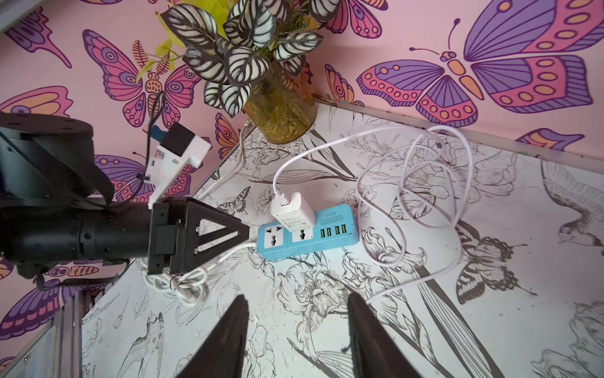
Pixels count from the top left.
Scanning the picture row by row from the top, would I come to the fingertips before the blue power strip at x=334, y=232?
No.
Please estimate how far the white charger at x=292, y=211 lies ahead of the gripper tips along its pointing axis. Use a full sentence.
To be level with the white charger at x=292, y=211, the gripper must still advance 0.174 metres.
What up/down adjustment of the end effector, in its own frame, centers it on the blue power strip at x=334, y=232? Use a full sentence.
For the arm to point straight at the blue power strip at x=334, y=232, its up/down shift in the gripper's frame is 0.103 metres down.
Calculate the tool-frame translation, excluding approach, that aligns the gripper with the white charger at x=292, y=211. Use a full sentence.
To line the gripper up with the white charger at x=292, y=211 in its own frame, it should move 0.007 metres left and 0.066 metres down.
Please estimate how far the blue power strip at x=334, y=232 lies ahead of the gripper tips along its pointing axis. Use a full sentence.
To be level with the blue power strip at x=334, y=232, the gripper must still advance 0.180 metres.
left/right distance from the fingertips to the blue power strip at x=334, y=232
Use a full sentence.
Laterally, the blue power strip at x=334, y=232 lies away from the gripper tips by 0.052 metres right.
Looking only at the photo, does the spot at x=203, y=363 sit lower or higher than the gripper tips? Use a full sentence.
The spot at x=203, y=363 is lower in the photo.
